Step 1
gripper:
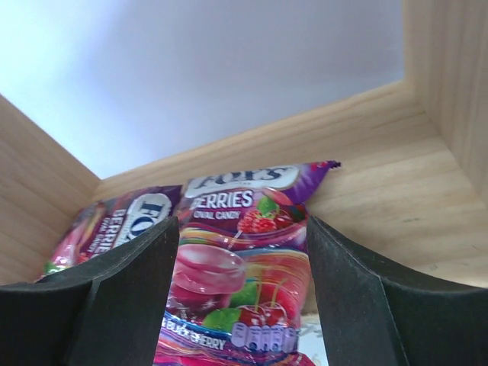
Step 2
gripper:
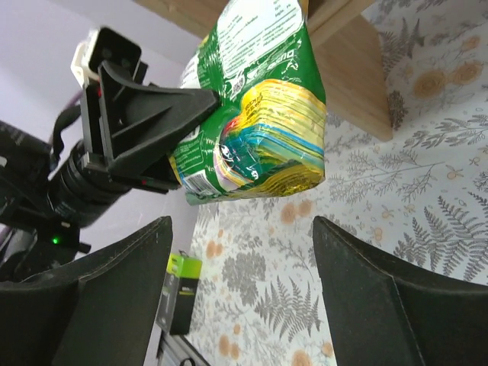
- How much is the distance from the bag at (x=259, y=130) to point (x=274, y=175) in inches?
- Around 0.8 inches, point to point.
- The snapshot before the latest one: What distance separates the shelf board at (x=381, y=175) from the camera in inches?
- Close to 8.7 inches.
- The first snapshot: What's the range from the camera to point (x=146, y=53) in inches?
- Roughly 13.6 inches from the viewpoint.
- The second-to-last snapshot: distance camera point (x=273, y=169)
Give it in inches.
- 8.4 inches.
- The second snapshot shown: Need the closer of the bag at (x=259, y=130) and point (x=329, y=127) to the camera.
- The bag at (x=259, y=130) is nearer the lens.
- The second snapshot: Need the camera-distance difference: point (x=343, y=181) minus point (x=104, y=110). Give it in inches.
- Roughly 9.5 inches farther from the camera.
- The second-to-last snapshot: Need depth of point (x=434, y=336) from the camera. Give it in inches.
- It's 2.1 inches away.
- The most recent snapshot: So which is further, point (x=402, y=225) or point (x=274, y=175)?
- The more distant is point (x=402, y=225).
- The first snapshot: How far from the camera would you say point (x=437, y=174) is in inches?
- About 8.0 inches.
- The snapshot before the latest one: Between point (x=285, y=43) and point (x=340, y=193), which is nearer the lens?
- point (x=340, y=193)
